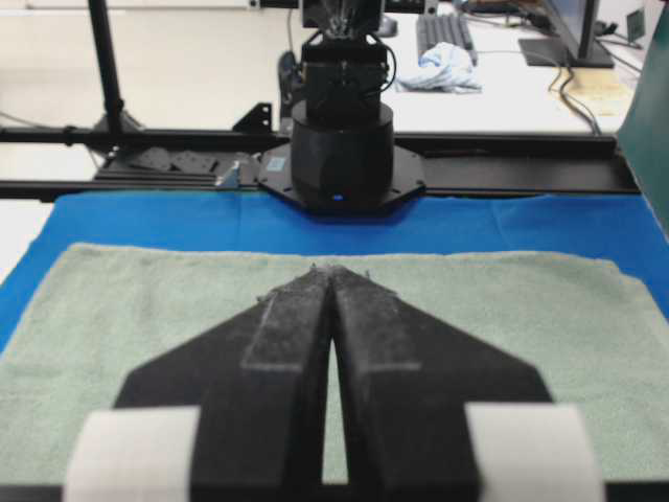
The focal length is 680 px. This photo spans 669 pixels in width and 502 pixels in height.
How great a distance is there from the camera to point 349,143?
2.158ft

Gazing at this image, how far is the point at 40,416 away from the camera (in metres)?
0.452

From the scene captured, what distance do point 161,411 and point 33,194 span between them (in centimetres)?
74.2

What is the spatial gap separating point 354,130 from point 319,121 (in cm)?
3.8

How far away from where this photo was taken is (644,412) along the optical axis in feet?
1.508

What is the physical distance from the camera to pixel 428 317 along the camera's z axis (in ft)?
0.374

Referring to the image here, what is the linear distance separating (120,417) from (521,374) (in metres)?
0.050

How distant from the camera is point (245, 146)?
2.721 feet

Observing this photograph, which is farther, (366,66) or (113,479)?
(366,66)

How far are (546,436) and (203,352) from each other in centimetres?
4.7

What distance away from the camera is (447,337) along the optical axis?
0.103 meters

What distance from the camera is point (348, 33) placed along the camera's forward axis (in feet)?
2.010

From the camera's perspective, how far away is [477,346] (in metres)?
0.098

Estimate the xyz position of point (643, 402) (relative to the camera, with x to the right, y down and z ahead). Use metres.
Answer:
(0.214, 0.097, 0.464)

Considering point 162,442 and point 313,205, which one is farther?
point 313,205

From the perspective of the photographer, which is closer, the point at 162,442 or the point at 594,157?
the point at 162,442

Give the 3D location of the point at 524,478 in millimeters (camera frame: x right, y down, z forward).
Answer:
(23, 26, 80)
